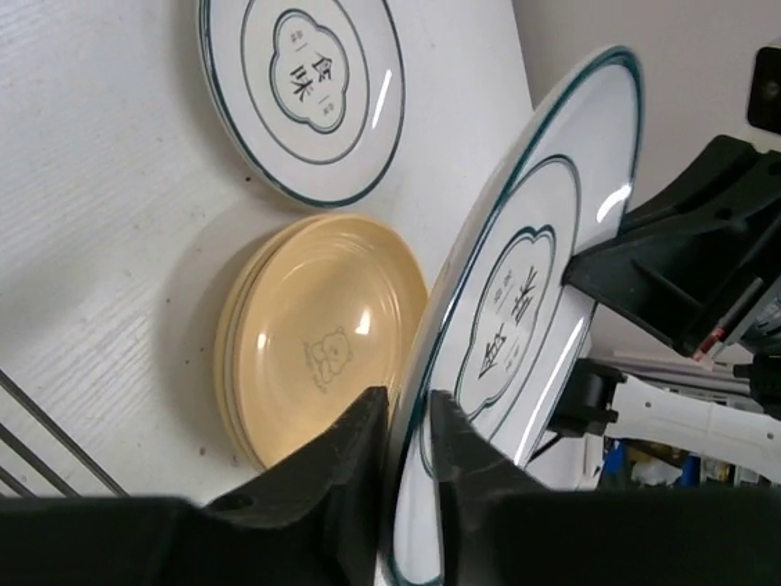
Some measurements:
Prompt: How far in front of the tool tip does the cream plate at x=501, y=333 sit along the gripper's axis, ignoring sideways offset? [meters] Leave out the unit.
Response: 0.047

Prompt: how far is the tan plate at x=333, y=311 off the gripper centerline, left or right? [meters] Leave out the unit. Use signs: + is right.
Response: -0.065

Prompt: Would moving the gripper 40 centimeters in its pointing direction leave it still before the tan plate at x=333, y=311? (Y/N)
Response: N.

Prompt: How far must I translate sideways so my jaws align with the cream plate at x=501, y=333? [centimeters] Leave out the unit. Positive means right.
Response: 3.3

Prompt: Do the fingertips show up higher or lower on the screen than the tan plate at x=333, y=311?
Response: Lower.

